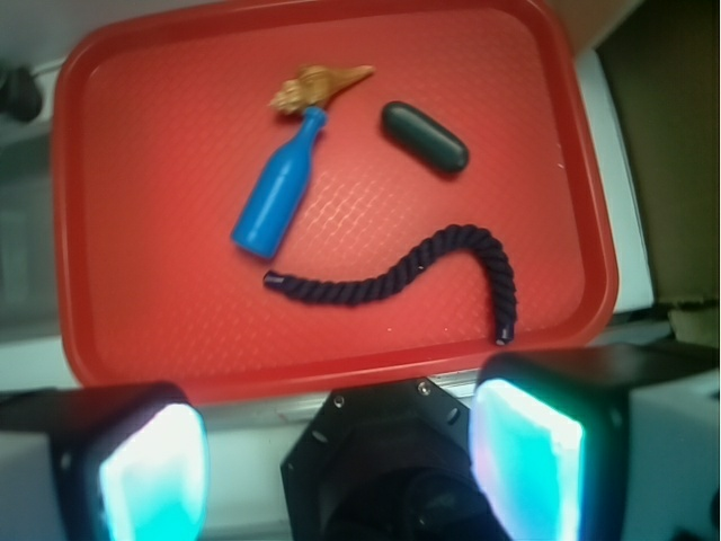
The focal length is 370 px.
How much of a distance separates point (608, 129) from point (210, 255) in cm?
34.4

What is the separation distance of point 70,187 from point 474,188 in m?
0.312

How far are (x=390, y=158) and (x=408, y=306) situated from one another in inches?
4.46

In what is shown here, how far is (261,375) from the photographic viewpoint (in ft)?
0.871

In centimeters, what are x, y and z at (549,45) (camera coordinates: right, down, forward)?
(16.9, -18.9, 28.6)

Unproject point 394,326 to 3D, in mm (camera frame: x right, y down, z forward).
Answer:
(38, 37, 273)

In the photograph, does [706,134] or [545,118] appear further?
[545,118]

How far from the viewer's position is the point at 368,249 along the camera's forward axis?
0.278 meters

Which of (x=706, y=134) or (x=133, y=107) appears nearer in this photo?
(x=706, y=134)

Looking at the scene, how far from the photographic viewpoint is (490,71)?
291 mm

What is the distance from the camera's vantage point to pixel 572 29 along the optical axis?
27.7 cm

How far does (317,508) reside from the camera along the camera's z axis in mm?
239

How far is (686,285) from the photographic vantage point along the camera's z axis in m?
0.261

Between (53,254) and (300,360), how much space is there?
0.215 meters

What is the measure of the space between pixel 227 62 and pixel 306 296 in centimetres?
20.0

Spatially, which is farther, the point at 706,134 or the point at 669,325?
the point at 669,325

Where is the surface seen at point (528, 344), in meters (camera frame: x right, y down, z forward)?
(0.135, 0.050, 0.265)

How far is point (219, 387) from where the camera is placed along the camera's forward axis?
0.864 feet

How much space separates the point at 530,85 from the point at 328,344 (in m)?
0.262

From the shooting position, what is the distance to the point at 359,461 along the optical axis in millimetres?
211

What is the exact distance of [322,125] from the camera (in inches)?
10.43
